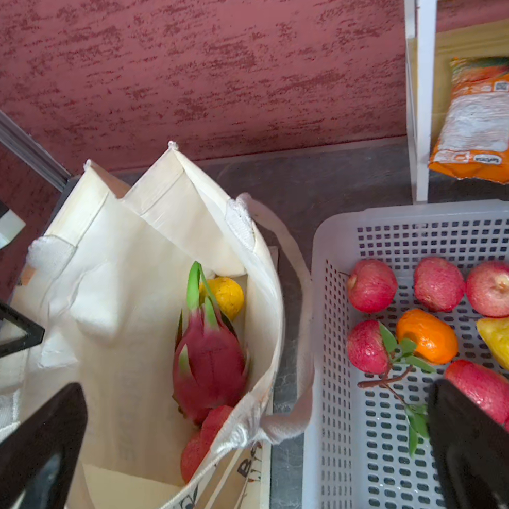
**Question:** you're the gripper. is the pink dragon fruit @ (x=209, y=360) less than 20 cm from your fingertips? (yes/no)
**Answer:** no

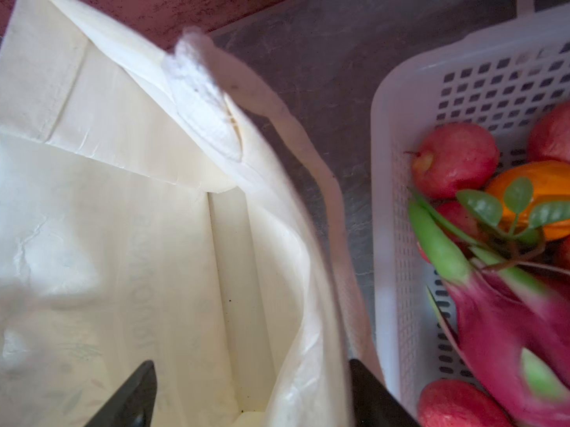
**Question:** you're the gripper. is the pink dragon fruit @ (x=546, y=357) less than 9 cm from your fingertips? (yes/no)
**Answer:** no

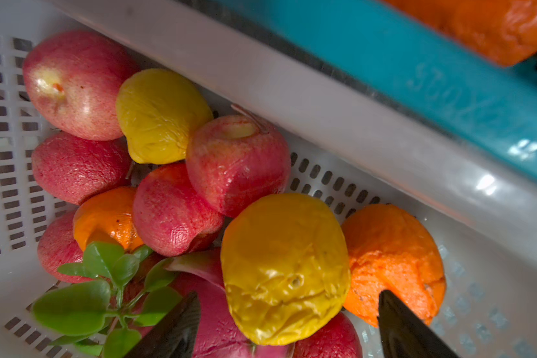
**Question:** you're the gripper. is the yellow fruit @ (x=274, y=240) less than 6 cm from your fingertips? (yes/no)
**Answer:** yes

